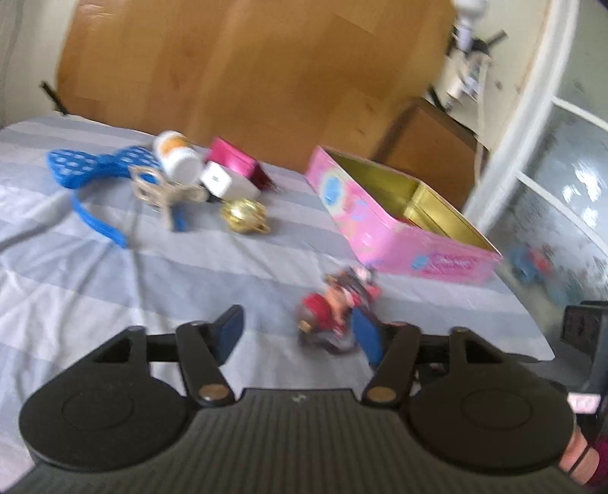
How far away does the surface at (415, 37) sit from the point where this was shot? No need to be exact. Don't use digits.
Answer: forty-three centimetres
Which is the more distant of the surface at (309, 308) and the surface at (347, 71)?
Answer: the surface at (347, 71)
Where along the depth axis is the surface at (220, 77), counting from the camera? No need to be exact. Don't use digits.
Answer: forty-three centimetres
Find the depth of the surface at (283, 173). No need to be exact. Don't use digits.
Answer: fifty-two centimetres
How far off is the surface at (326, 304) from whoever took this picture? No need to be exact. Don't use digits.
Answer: twenty-two centimetres
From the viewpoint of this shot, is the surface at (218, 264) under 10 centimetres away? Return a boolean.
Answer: false
